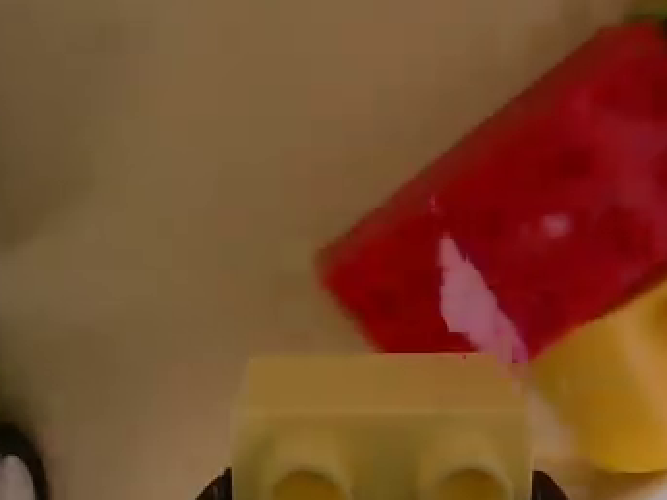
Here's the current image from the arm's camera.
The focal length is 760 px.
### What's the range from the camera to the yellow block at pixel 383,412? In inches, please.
3.2 in

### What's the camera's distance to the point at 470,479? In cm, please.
8.1 cm

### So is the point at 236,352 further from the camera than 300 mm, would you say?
no

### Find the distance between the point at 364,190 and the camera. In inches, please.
5.3 in

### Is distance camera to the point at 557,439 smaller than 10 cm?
no

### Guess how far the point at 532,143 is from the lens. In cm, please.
11.4 cm

